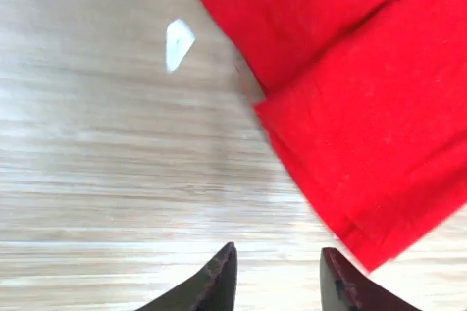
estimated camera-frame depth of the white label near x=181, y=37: 13.5 centimetres
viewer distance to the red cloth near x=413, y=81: 16.8 centimetres
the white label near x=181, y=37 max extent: 1.4 centimetres
